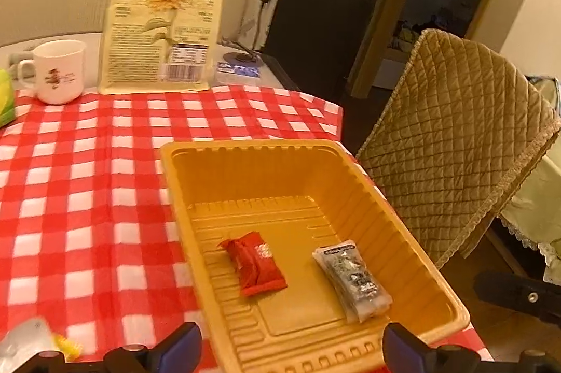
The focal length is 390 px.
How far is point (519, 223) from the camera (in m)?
1.748
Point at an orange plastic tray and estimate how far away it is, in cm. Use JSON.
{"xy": [282, 345], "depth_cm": 32.4}
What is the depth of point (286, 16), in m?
0.929
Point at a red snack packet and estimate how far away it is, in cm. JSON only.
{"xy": [258, 273], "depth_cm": 35.1}
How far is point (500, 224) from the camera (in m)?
1.938
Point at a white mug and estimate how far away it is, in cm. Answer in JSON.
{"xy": [57, 62], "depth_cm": 44.1}
